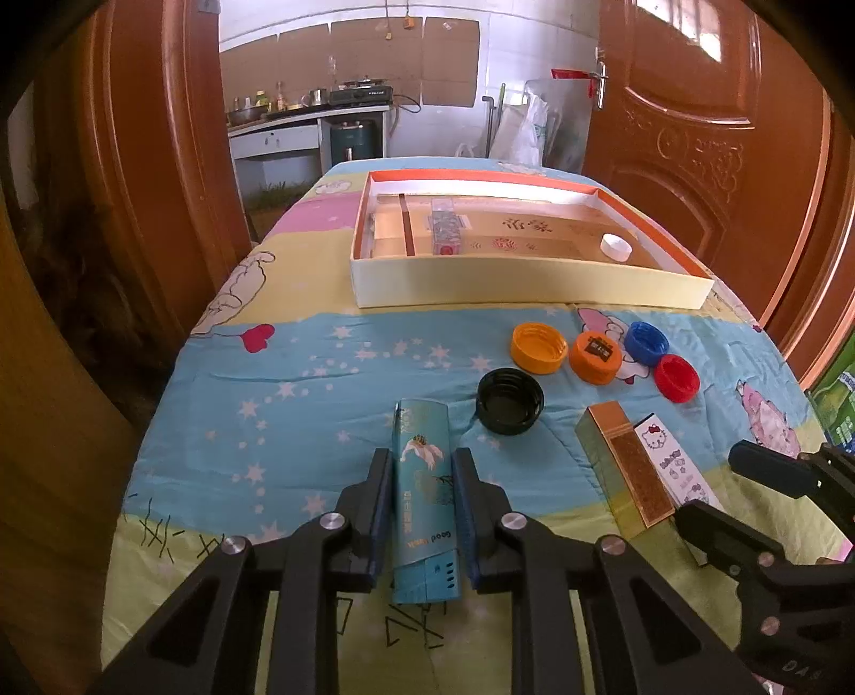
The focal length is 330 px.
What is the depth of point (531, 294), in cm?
19.9
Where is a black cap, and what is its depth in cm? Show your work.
Location: (508, 404)
Opposite edges: (477, 396), (543, 407)
Size in the image = sqrt((543 - 477)**2 + (407 - 396)**2) = 67 px
Physical size ~ 3.0 cm
Depth = focal length * physical size / size in the image = 330 * 3.0 / 67 = 14.8 cm
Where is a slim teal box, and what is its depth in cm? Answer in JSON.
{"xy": [426, 537], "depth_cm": 10.1}
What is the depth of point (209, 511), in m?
0.10
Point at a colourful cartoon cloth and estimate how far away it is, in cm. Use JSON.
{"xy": [274, 414], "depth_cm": 14.0}
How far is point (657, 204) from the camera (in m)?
0.60
